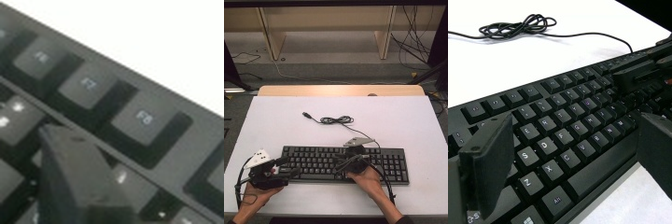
How far does the camera sit from the point at (218, 196)? Give it in inches. 4.9
the camera and the point at (88, 50) less than 15 inches apart? True or false? true
Is the point at (214, 40) located more distant from the camera compared to the point at (137, 142)? True or false? true
Determine whether the point at (157, 62) is positioned farther from the camera than the point at (116, 103). True or false? true
Estimate depth: the point at (151, 94). Give it in inches. 5.5
how far away is the point at (116, 103) from the point at (151, 94)
Give it in inches. 0.4
